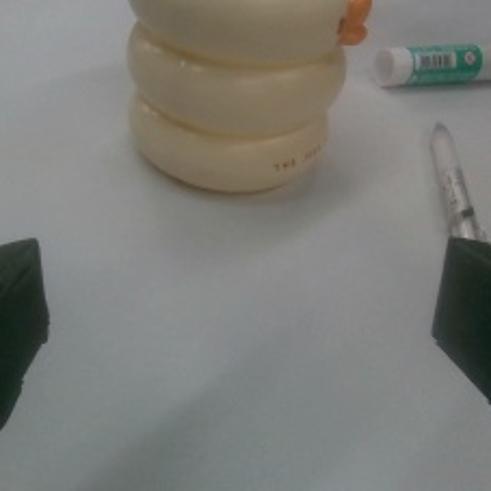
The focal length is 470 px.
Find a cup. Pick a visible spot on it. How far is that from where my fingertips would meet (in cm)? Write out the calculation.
Where the fingertips would meet: pixel (234, 262), depth ≈ 11.4 cm
Cup: pixel (234, 83), depth ≈ 18.6 cm
Ahead = object depth − fingertip depth = 18.6 − 11.4 = 7.2 cm
Right of the fingertips ≈ 0.6 cm
Down from the fingertips ≈ -6.6 cm
Distance = √(ahead² + right² + down²) = √(7.2² + 0.6² + (-6.6)²) = 9.8 cm
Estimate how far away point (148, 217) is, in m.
0.21
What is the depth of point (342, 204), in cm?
23.2
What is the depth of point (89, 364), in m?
0.16
